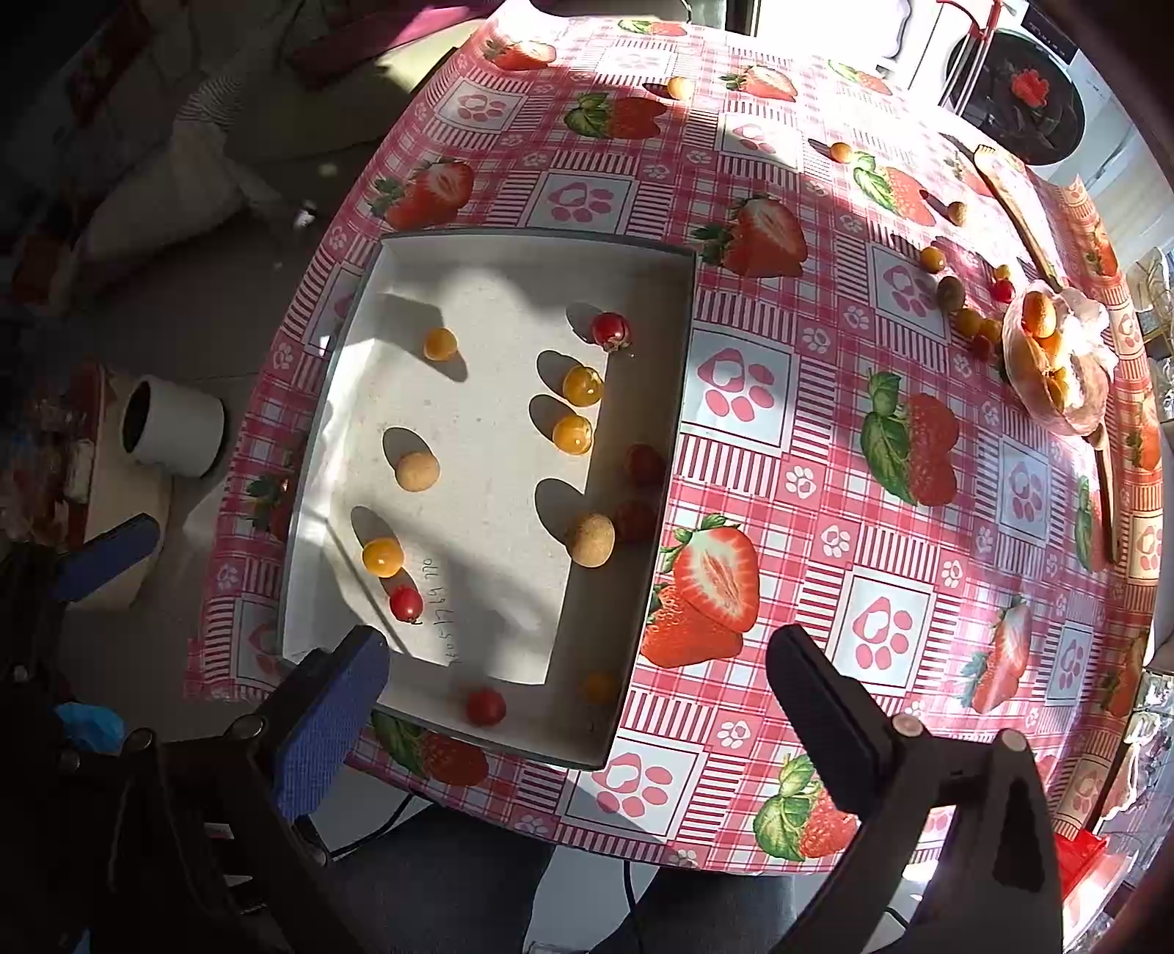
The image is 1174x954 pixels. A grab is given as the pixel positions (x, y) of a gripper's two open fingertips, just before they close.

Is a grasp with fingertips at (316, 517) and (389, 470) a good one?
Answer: No

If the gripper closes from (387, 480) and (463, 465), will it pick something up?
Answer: Yes

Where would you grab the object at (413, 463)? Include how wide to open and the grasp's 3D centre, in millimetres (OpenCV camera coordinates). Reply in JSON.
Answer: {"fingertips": [[422, 441], [426, 510]], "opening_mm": 42, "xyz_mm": [-89, -15, 255]}

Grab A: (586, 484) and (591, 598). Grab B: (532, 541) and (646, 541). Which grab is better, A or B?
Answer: A

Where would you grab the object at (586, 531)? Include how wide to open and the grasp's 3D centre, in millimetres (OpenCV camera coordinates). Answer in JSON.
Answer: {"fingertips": [[582, 604], [597, 478]], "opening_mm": 68, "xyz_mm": [8, 21, 240]}

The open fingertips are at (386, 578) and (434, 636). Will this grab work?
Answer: No

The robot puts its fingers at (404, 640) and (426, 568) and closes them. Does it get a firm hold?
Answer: Yes

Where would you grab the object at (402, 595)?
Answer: [[398, 625], [425, 580]]

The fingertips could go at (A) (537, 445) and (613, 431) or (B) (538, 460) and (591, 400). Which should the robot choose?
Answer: A

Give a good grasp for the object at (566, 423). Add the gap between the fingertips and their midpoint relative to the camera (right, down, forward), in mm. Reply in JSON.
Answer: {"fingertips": [[531, 427], [619, 451]], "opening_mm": 51, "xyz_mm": [-1, -34, 248]}

